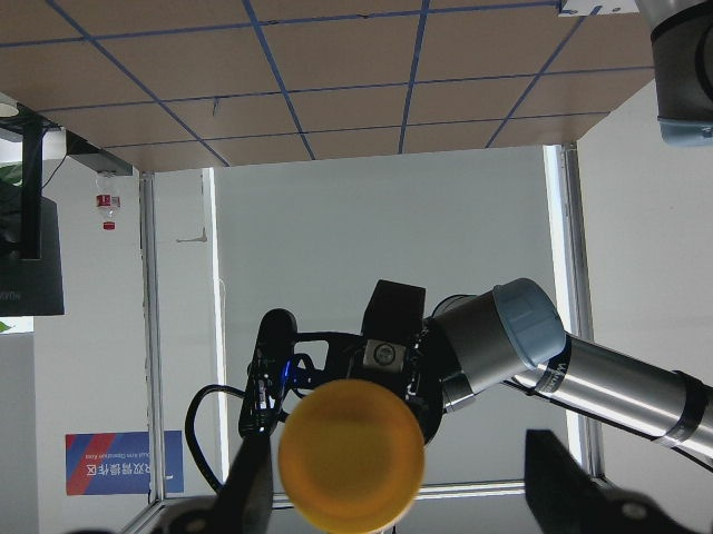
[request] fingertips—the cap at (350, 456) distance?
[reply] 21 mm.
